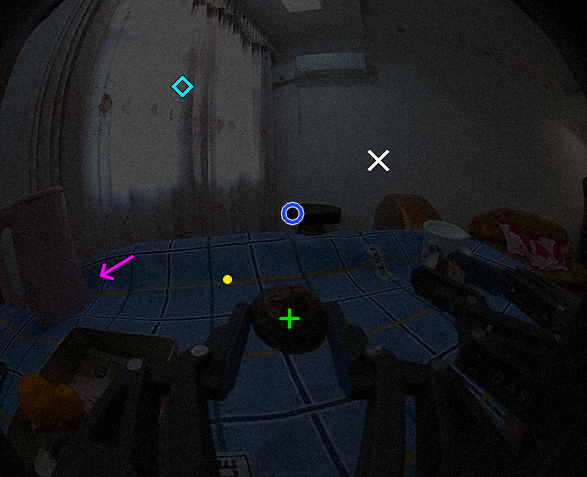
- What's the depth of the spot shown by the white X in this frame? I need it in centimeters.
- 218.3 cm.
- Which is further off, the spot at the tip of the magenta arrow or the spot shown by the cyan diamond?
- The spot shown by the cyan diamond.
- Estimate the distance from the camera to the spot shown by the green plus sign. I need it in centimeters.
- 10.6 cm.
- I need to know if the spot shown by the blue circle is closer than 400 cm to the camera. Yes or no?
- Yes.
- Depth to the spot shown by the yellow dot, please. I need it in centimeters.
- 36.3 cm.
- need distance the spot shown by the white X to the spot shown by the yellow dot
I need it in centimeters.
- 237.6 cm.
